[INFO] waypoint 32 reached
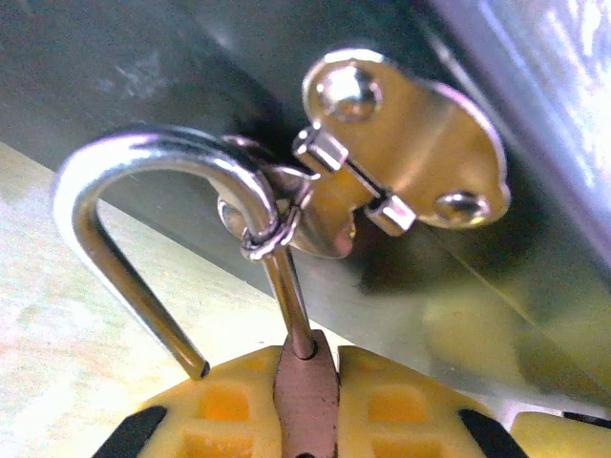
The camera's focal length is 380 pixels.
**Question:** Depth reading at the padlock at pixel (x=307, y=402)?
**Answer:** 2.5 in

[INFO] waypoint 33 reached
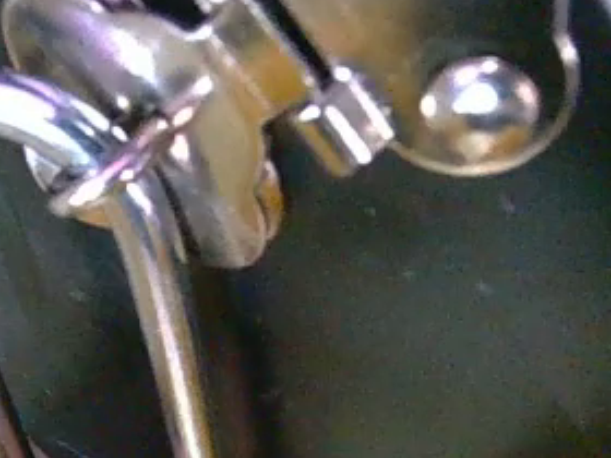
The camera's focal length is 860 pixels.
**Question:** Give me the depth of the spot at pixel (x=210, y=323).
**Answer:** 3.0 in

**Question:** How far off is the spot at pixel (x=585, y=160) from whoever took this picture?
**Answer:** 2.1 in

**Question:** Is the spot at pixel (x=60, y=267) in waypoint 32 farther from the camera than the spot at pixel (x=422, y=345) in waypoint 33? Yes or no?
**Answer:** yes

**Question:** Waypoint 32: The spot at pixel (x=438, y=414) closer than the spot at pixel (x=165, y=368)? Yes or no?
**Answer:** yes

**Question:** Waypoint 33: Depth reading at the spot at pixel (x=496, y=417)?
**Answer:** 2.7 in

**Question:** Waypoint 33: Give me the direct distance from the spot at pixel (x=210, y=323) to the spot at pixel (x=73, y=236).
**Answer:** 0.6 in

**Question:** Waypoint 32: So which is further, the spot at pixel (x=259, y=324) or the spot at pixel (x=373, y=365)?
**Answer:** the spot at pixel (x=259, y=324)

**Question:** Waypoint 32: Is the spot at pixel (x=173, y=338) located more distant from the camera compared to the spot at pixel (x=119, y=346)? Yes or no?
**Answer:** no

